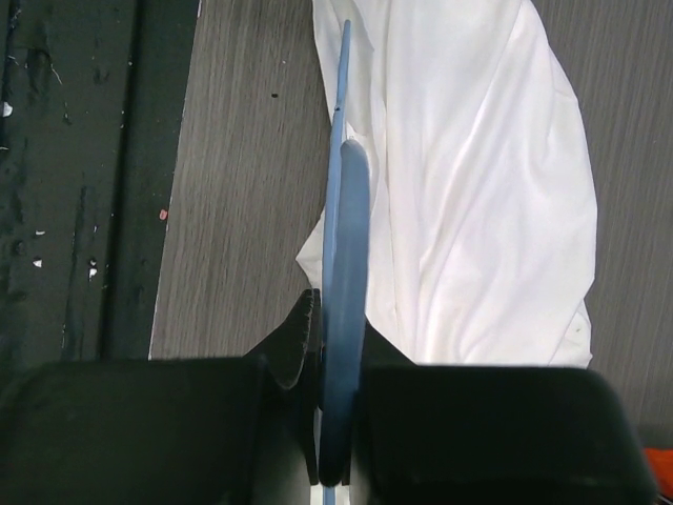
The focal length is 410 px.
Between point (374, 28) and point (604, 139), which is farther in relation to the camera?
point (604, 139)

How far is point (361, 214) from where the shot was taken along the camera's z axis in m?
0.07

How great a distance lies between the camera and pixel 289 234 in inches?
11.46

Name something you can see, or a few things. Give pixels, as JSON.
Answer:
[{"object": "hanger", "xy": [342, 200]}]

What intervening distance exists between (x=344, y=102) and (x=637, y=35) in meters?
0.31

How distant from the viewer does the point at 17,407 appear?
0.107 feet

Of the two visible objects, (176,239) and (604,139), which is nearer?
(176,239)

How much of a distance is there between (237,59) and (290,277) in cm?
14.9

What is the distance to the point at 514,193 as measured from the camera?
33.2 centimetres

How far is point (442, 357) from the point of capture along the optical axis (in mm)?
317

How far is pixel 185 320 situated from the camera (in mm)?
273

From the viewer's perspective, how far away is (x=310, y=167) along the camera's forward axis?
0.955 feet

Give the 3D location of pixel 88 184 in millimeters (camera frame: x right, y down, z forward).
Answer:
(-149, -40, 244)

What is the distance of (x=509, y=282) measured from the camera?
333 mm

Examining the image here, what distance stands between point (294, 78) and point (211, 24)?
6.1 centimetres

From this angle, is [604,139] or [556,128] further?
[604,139]

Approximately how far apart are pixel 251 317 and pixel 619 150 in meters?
0.38

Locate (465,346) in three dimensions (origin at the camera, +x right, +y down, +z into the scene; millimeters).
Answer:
(100, 74, 322)
